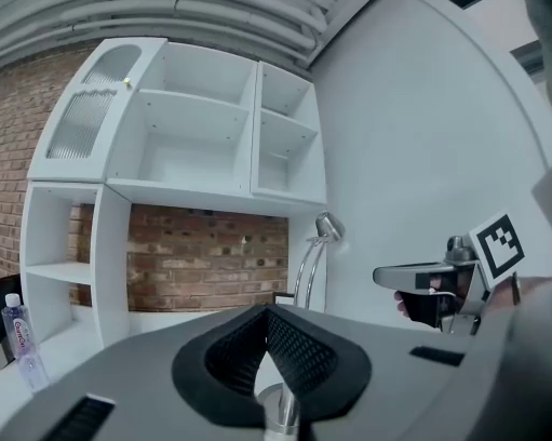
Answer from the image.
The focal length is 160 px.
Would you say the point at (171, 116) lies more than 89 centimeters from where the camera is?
No.

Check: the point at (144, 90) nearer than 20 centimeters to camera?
No.

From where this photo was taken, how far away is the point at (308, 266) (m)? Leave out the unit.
0.649

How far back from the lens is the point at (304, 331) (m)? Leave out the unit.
0.071

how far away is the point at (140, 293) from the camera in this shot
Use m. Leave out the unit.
0.508

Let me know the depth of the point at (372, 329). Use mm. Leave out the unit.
68

